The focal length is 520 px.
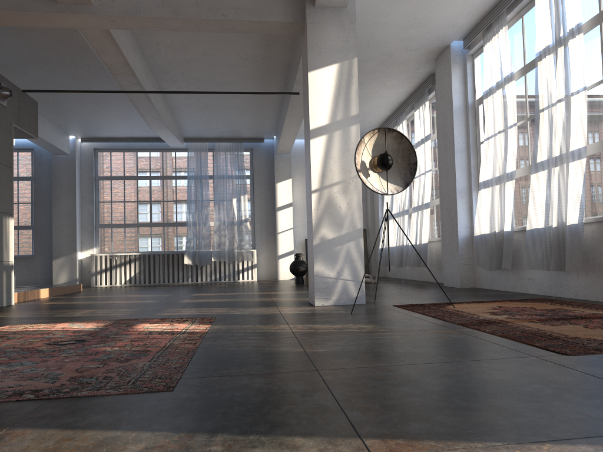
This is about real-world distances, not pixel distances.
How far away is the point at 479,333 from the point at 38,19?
5857mm

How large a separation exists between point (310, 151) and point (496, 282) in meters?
3.54

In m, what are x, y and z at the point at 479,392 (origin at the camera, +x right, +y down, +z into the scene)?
(0.59, 0.59, 1.96)

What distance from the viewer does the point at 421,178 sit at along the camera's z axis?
10.6 metres

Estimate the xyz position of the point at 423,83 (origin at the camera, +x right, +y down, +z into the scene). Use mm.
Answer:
(1970, -3060, 10348)

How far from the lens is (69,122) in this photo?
12339mm

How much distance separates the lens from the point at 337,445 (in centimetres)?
145

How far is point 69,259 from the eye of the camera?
1362 cm

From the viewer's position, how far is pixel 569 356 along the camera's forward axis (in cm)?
258

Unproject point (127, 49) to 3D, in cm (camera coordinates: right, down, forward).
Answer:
(-283, -271, 752)

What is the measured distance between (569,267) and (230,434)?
4842 millimetres

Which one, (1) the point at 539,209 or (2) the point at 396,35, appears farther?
(2) the point at 396,35

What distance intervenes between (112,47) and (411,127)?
6.98 m

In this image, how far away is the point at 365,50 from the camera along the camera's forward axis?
28.3ft

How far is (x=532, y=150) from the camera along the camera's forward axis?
268 inches

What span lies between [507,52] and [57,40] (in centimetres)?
660

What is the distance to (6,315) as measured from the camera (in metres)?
5.90

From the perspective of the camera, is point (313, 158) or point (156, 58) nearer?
point (313, 158)

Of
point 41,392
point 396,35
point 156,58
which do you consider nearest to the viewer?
point 41,392

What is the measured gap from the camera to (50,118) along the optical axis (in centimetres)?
1195

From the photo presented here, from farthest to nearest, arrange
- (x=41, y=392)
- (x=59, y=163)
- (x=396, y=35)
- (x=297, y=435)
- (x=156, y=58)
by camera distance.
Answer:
(x=59, y=163) → (x=156, y=58) → (x=396, y=35) → (x=41, y=392) → (x=297, y=435)

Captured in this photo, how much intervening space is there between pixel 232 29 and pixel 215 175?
8.22 meters

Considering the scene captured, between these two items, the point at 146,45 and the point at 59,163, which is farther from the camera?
the point at 59,163
